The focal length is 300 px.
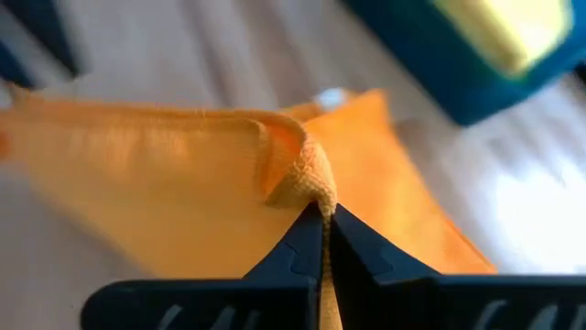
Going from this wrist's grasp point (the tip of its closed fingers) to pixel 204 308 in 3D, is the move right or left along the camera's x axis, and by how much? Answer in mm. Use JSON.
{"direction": "left", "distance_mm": 22}

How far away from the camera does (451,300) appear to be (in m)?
0.035

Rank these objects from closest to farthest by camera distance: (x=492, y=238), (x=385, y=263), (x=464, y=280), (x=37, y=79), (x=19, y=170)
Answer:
(x=464, y=280)
(x=385, y=263)
(x=19, y=170)
(x=37, y=79)
(x=492, y=238)

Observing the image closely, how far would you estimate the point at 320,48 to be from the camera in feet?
0.914

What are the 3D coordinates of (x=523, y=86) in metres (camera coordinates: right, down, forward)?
(0.181, -0.065, 0.239)

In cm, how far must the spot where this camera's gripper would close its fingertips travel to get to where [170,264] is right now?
11.2

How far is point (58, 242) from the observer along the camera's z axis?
170 millimetres

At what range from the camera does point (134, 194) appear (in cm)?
16.8

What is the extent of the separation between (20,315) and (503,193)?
0.344 meters

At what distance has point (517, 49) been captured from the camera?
21.5 cm

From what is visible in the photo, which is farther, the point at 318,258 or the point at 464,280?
the point at 318,258

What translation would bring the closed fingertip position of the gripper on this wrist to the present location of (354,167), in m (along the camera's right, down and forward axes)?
(0.032, -0.018, 0.120)

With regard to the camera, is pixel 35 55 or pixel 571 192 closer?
pixel 35 55

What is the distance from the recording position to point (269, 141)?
15.4cm

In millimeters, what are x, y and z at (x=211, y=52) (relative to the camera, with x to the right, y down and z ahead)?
(-75, -95, 248)

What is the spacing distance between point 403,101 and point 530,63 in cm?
9.6

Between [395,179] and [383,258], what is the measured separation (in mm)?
177

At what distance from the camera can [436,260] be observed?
216 millimetres

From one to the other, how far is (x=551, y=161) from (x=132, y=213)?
14.27 inches

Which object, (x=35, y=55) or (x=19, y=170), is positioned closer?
(x=19, y=170)

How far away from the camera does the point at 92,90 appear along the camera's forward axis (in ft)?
0.695

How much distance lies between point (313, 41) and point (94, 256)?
24.2cm

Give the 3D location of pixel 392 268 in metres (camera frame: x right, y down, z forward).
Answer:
(0.019, 0.021, 0.062)

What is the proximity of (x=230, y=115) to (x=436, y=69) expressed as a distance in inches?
7.67

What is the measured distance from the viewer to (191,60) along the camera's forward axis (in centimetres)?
24.2

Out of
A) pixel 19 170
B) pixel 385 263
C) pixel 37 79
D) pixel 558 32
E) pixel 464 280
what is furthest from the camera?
pixel 558 32

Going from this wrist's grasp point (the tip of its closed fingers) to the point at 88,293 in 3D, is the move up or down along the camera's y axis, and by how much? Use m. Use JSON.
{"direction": "down", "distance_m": 0.052}
